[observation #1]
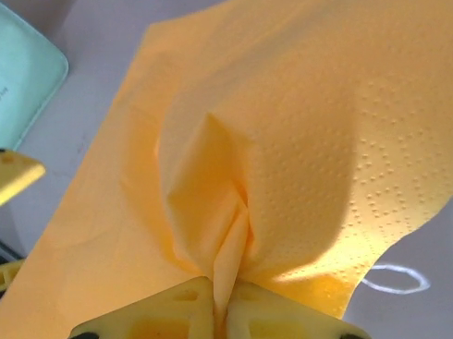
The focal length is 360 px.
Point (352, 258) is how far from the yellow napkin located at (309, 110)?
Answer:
41 millimeters
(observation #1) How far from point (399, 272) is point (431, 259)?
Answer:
38 millimeters
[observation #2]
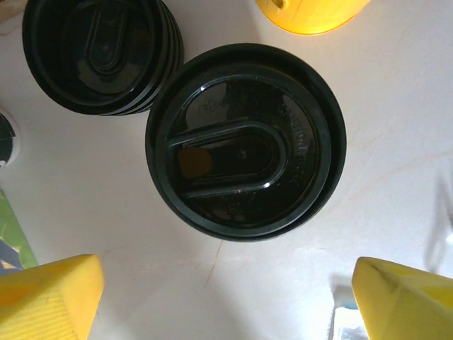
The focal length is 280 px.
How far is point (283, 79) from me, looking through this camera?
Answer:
105 millimeters
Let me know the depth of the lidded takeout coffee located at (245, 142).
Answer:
113 millimeters
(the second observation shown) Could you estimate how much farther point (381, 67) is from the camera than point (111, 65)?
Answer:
28 millimeters
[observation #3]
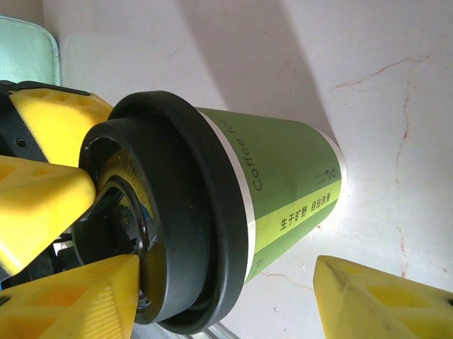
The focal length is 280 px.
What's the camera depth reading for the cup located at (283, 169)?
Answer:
99 millimeters
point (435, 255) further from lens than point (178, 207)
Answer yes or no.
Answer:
yes
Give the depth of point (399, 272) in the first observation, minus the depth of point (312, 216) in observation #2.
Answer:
305 millimeters
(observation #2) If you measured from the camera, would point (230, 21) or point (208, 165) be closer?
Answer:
point (208, 165)
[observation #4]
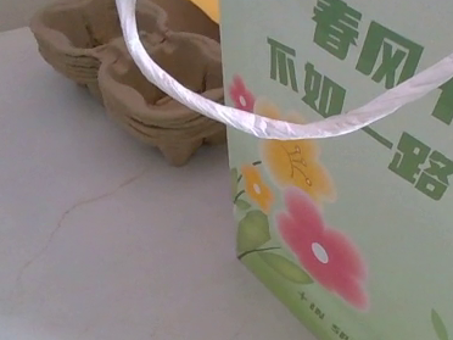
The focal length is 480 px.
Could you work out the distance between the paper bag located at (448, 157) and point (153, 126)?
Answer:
261 millimeters
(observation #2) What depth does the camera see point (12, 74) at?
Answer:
238 millimeters
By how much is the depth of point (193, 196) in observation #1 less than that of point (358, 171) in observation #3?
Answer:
54 millimeters
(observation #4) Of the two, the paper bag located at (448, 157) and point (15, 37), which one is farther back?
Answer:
point (15, 37)
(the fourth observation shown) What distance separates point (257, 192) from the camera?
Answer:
264 millimeters
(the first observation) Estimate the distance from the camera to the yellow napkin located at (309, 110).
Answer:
89 millimeters
